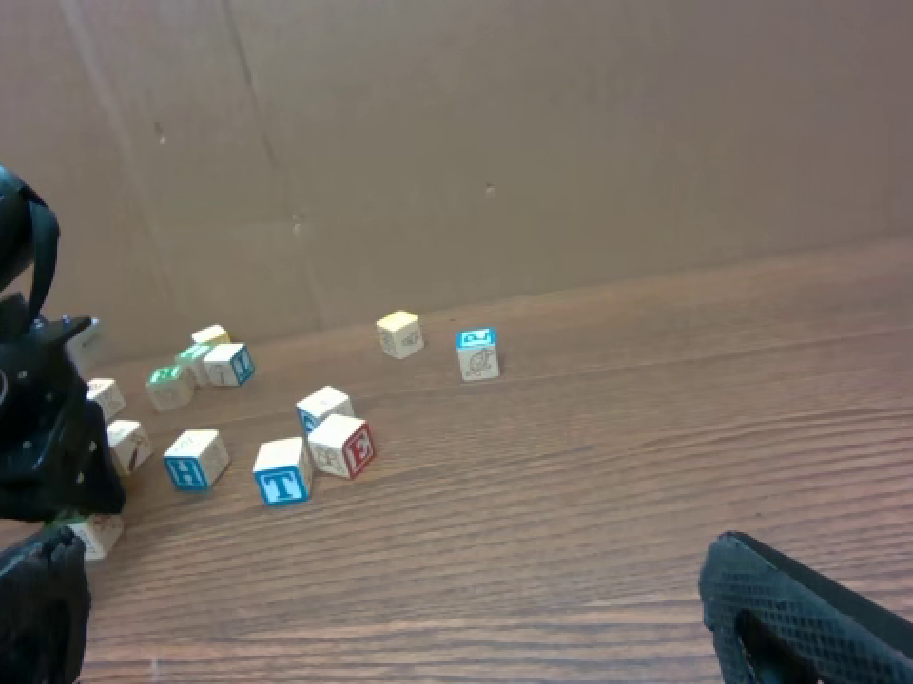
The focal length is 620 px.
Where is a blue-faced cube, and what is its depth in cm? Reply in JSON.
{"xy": [282, 464], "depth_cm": 39.5}
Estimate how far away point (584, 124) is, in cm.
55.0
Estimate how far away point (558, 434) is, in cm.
41.3
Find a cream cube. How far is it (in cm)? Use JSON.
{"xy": [328, 401], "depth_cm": 45.3}
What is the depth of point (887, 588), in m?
0.27
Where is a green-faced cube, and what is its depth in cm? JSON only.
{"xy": [172, 380], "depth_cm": 55.3}
